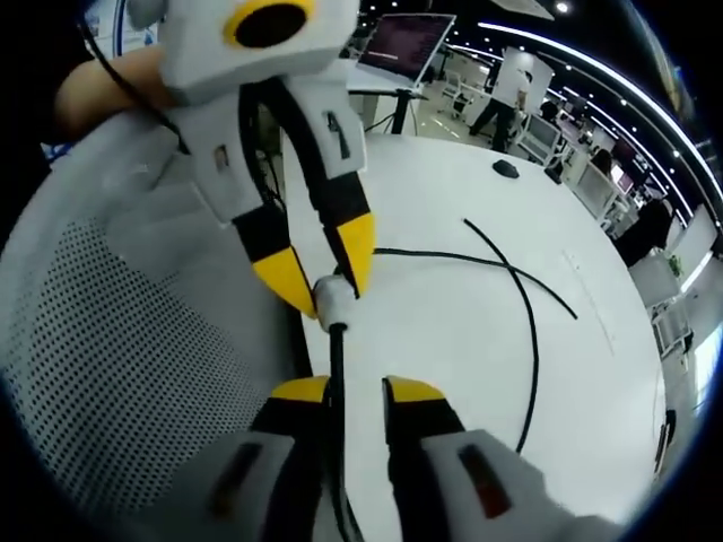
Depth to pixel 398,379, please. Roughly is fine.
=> 10 cm.
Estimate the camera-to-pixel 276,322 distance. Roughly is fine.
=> 24 cm.
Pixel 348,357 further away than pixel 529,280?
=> No.
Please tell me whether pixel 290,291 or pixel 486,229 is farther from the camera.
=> Pixel 486,229.
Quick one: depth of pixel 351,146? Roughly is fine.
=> 10 cm.
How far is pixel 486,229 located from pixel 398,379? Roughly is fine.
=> 37 cm.
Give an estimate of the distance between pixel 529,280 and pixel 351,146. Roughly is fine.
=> 37 cm.
